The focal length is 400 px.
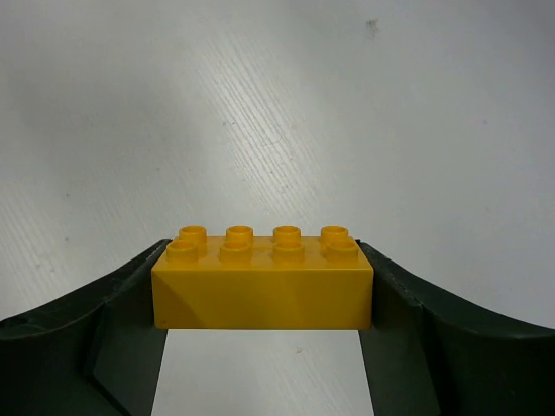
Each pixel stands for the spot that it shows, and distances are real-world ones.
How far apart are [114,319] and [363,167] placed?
0.946 ft

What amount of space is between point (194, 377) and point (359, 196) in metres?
0.19

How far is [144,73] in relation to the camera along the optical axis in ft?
1.10

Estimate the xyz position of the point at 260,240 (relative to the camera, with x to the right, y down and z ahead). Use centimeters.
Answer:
(-0.6, 1.1, 13.5)

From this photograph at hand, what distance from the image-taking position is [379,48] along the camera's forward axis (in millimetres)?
376

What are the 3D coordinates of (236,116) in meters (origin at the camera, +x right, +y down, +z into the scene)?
(-0.035, -0.079, 0.340)

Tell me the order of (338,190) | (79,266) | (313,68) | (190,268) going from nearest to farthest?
(190,268)
(79,266)
(338,190)
(313,68)

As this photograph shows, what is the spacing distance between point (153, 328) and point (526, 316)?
1.095 ft

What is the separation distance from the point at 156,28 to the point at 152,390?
32.3cm

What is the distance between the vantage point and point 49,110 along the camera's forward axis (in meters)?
0.32

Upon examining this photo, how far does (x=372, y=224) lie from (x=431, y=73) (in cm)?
16.3

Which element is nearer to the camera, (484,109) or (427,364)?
(427,364)

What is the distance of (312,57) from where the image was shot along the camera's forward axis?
0.36 meters

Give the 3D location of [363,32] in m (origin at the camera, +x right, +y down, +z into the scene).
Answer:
(0.083, -0.168, 0.377)

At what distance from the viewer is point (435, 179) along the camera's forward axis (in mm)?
355

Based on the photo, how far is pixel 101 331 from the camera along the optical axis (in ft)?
0.27

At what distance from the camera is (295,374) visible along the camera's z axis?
0.30 m

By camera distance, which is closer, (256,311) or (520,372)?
(520,372)

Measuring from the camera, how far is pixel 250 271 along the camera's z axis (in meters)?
0.11

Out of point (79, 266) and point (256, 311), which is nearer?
point (256, 311)

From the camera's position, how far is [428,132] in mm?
364

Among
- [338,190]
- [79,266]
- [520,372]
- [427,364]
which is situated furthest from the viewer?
[338,190]
